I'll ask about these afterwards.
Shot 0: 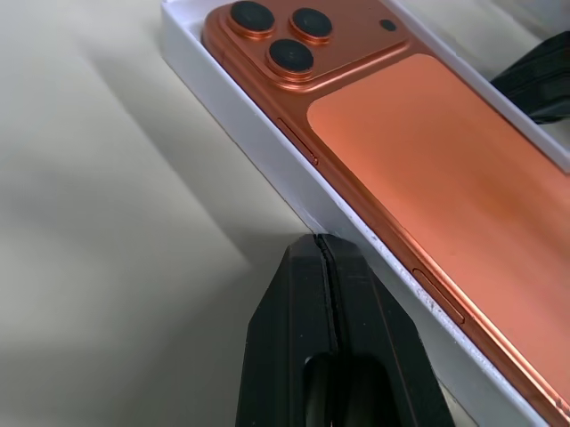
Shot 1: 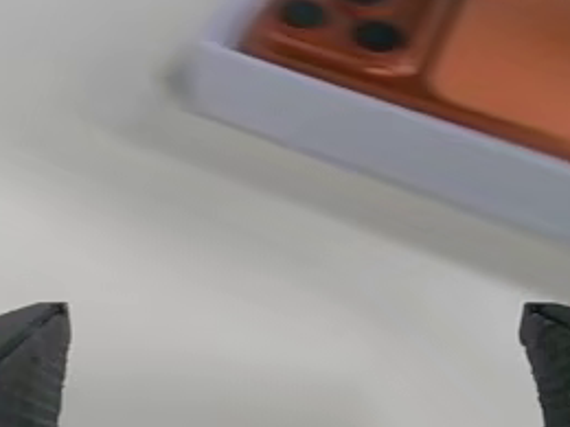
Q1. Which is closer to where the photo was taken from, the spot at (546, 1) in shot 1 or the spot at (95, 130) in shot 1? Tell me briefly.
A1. Looks like the spot at (95, 130) in shot 1.

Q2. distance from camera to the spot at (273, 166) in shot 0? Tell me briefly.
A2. About 10.3 centimeters.

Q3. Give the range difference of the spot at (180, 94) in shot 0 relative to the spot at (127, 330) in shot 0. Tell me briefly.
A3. The spot at (180, 94) in shot 0 is 3.6 centimeters farther back.

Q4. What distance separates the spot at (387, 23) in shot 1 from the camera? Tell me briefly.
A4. The depth is 22.3 centimeters.

